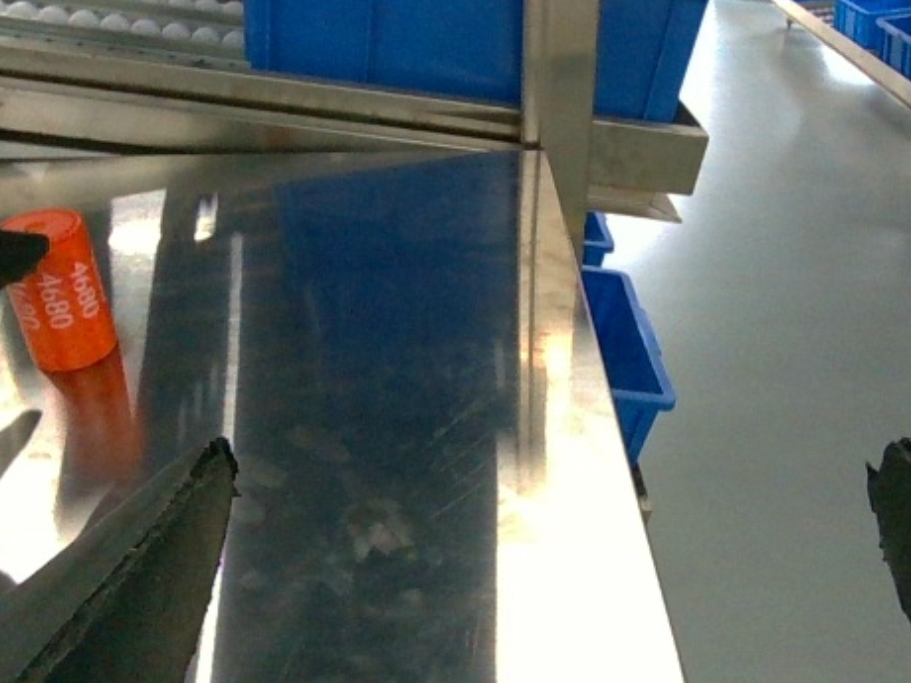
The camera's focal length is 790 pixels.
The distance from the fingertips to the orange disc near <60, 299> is 41.3 cm.
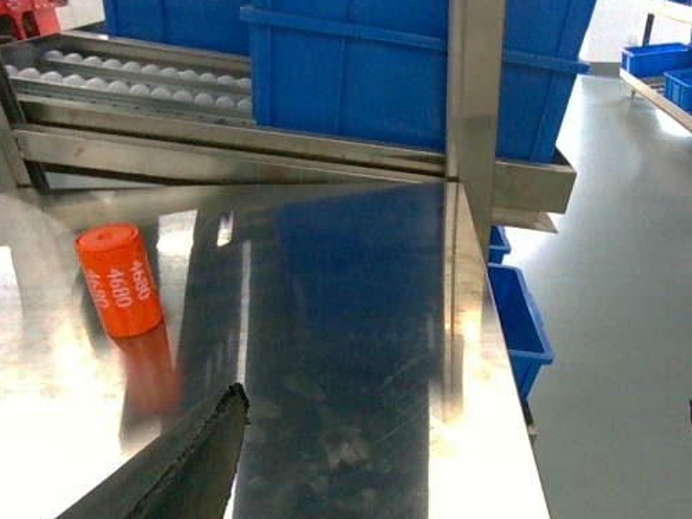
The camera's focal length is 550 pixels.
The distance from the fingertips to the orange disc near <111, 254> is 40.5 cm.
